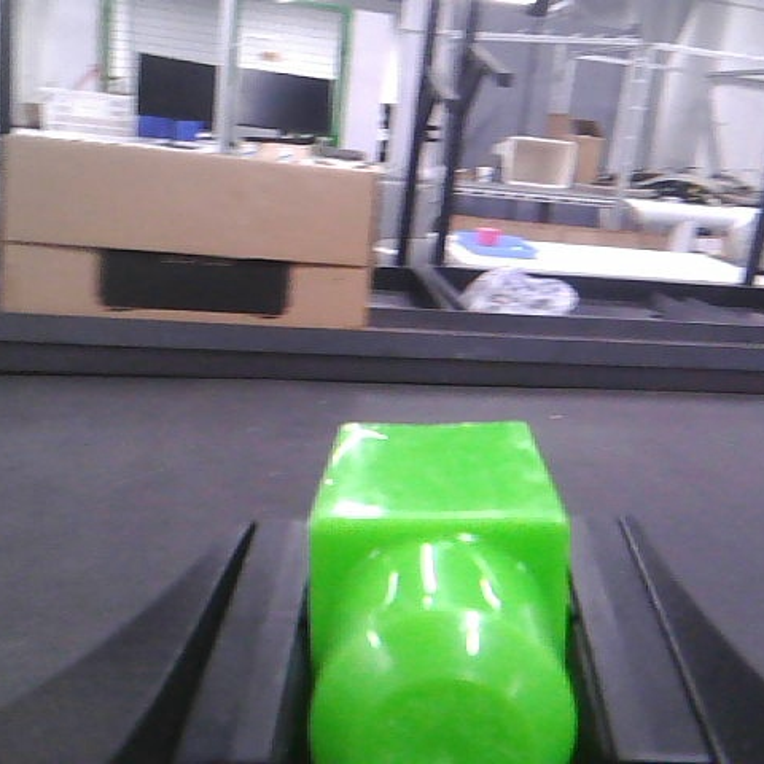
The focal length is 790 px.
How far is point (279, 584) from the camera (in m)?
0.099
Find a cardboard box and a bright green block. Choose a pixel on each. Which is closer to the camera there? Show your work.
Cardboard box: at (43, 279), depth ≈ 91.7 cm
Bright green block: at (438, 524), depth ≈ 9.5 cm
Compare the depths: 9.5 < 91.7
Closer: bright green block
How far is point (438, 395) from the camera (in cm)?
105.3
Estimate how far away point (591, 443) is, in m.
0.961
